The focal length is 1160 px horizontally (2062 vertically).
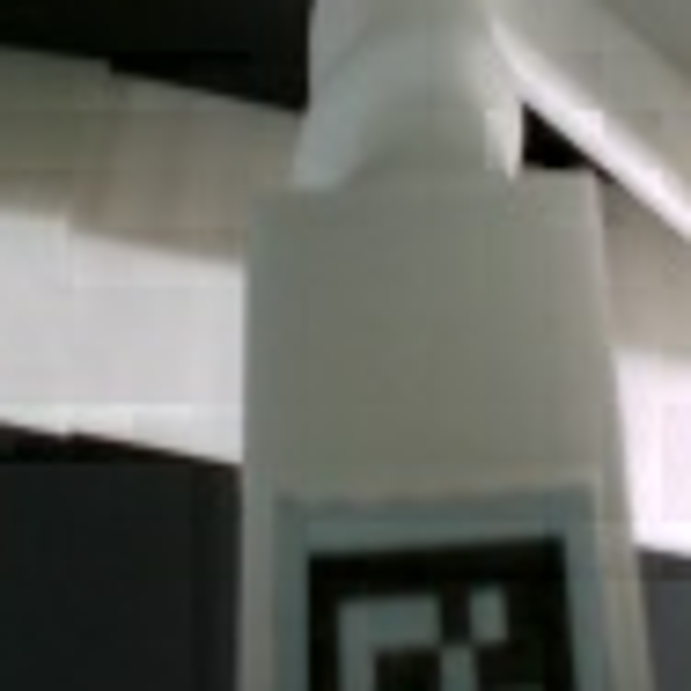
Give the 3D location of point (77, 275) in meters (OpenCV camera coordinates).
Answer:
(-0.039, -0.006, 0.172)

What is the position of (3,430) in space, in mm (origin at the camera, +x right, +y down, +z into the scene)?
(-64, 9, 219)

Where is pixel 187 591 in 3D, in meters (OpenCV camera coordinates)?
(-0.031, 0.027, 0.228)

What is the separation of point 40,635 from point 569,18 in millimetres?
127

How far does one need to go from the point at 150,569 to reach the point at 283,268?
0.448ft

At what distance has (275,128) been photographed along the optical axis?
0.192m

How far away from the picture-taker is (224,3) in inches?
7.49

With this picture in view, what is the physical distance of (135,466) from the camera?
0.721ft

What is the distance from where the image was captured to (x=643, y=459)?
179 mm

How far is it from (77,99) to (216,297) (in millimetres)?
34

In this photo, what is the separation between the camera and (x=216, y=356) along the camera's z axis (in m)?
0.176

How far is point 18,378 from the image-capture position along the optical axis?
0.178 m

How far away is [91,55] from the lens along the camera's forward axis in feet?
0.638

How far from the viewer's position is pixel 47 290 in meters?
0.173

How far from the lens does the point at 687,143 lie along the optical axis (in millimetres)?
173
